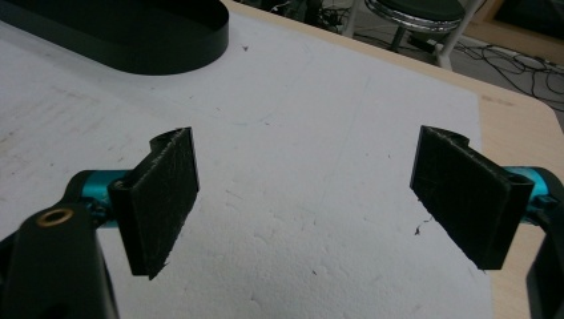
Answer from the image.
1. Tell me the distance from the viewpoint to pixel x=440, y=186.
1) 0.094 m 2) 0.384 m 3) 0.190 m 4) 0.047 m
1
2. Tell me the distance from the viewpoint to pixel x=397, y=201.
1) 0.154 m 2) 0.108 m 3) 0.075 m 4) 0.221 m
4
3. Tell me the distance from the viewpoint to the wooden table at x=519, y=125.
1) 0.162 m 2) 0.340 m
2
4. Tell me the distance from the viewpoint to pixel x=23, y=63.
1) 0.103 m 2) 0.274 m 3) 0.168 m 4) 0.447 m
2
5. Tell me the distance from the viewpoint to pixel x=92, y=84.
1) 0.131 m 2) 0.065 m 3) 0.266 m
3
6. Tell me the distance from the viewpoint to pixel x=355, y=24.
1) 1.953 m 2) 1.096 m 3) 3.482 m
1
